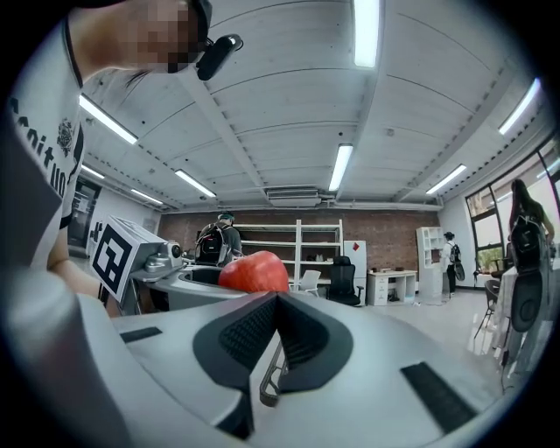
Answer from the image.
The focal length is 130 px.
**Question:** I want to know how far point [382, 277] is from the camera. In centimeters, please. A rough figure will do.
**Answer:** That's 229 centimeters.

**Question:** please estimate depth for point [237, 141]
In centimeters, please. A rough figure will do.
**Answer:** 173 centimeters.

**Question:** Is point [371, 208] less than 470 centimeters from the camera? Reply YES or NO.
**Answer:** YES.

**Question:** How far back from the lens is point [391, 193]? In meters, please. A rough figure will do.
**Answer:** 2.89 meters.

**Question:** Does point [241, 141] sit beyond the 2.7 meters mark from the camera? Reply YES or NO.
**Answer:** NO.

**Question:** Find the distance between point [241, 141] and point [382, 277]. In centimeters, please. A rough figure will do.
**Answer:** Roughly 370 centimeters.

